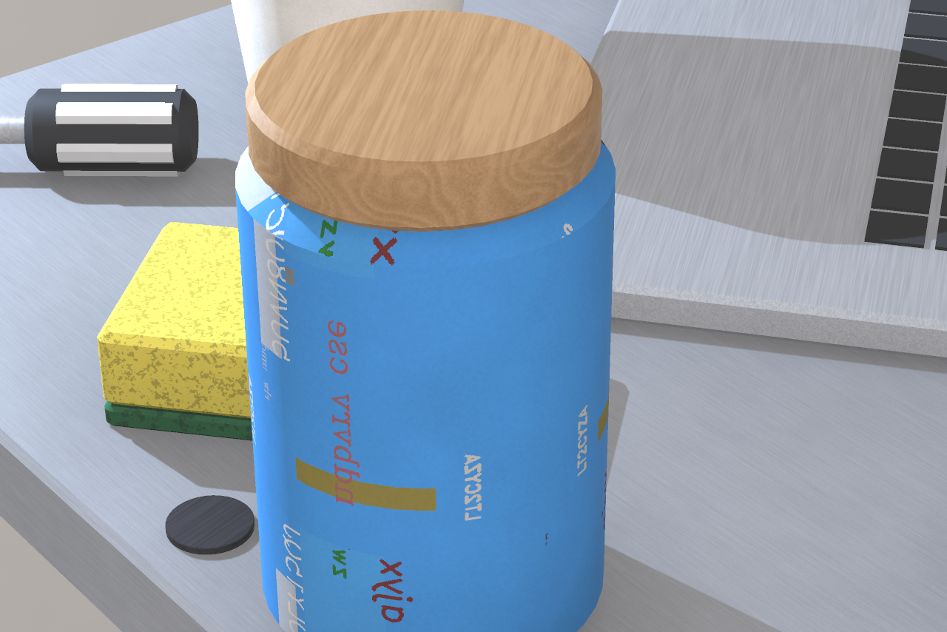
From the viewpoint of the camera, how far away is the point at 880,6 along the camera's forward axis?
77.0 cm

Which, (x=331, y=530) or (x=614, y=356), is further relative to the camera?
(x=614, y=356)

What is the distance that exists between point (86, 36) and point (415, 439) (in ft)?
2.03

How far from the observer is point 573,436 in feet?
1.58

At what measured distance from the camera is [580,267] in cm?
46.0

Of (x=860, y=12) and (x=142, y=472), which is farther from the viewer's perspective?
(x=860, y=12)

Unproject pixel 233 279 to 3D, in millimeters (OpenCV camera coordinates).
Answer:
(-61, -9, 596)

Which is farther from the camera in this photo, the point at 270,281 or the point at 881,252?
the point at 881,252

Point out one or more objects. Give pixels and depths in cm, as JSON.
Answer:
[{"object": "coin", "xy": [209, 525], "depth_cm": 55.1}]

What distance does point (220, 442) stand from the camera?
1.912 feet

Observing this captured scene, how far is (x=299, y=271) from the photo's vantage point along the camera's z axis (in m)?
0.45

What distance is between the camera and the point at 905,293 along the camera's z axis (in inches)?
24.32

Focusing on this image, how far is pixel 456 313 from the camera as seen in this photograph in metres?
0.45

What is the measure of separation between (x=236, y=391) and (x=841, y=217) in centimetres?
18.3

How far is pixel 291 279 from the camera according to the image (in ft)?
1.50

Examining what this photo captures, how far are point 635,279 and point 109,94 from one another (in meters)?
0.17

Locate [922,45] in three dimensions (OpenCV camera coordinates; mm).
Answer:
(142, -85, 742)
